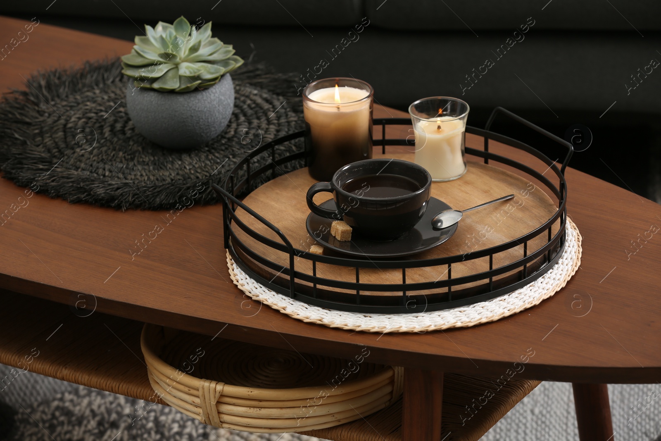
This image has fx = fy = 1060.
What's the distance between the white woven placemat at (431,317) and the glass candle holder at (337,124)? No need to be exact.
approx. 31 cm
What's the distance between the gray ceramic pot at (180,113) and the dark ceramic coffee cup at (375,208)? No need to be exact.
approx. 38 cm
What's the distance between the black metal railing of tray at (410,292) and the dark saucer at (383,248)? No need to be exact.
approx. 6 cm
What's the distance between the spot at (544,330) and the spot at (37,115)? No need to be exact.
approx. 83 cm
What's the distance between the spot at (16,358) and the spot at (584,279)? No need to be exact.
approx. 68 cm
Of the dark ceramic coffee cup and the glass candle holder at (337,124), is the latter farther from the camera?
yes
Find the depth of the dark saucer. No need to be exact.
approx. 110 cm
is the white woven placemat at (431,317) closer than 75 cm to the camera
no
